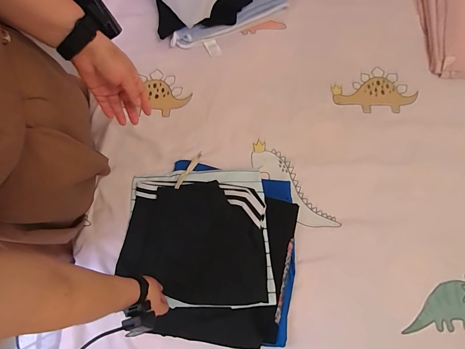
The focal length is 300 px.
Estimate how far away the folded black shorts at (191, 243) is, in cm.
68.3
